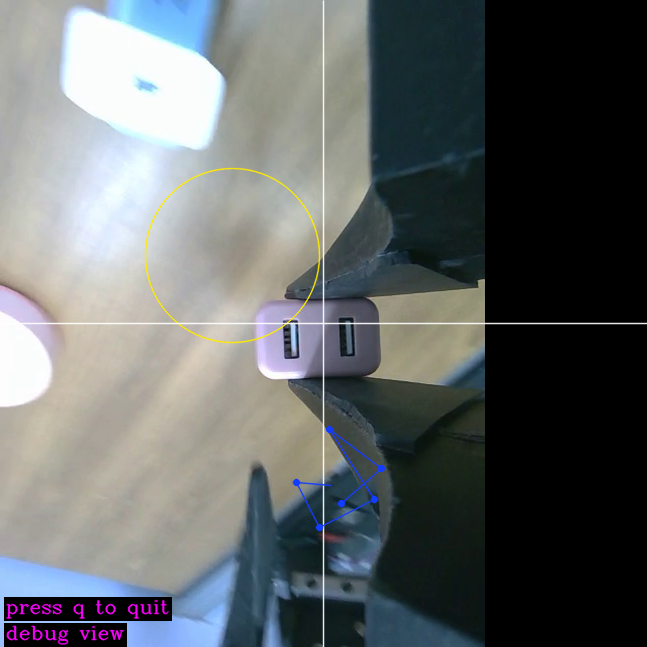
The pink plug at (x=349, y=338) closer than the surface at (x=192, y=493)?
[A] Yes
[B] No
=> A
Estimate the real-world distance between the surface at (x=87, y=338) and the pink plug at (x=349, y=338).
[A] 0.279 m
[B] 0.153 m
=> A
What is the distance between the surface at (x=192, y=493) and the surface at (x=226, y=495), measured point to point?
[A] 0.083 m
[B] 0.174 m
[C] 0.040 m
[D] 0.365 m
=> C
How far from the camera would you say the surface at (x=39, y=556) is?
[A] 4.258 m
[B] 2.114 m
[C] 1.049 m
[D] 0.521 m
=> D
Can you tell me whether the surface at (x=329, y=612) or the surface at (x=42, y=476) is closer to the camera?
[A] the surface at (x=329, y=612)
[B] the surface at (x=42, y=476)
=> A
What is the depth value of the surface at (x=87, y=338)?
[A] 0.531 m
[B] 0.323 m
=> B
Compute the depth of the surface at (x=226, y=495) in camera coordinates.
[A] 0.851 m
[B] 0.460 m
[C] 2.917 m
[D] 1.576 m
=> B
